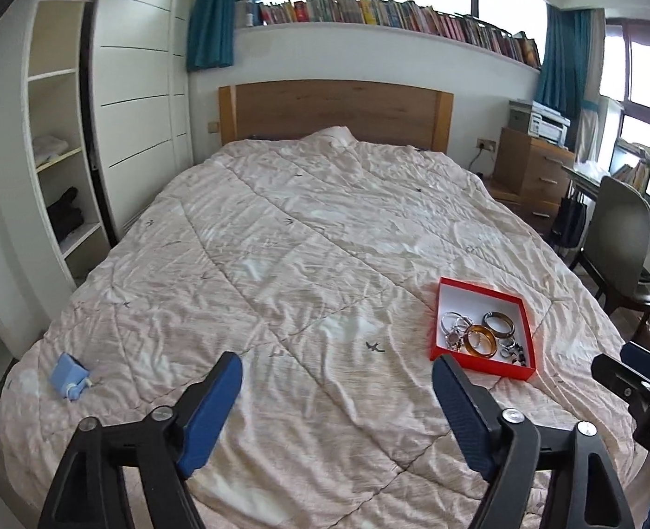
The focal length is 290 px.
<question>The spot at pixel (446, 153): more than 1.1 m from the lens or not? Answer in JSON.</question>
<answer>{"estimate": true}</answer>
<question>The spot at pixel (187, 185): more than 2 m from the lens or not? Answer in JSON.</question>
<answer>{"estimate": false}</answer>
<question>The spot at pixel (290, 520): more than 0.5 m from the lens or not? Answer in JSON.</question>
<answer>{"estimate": false}</answer>
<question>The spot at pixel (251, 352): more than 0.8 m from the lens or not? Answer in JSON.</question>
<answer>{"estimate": false}</answer>
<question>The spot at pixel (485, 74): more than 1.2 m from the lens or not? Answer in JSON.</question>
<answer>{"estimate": true}</answer>
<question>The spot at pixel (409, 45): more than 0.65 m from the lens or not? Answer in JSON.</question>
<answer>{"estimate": true}</answer>
